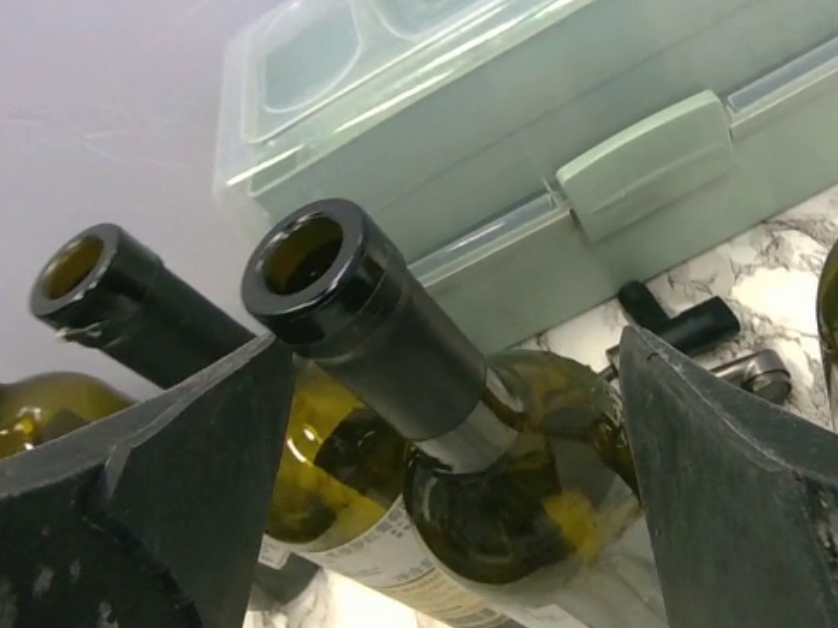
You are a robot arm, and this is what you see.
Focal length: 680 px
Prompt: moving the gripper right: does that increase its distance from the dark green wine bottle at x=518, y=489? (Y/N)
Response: N

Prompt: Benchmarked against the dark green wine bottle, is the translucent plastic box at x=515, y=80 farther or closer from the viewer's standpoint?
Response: farther

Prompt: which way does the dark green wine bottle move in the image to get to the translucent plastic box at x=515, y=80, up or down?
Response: up

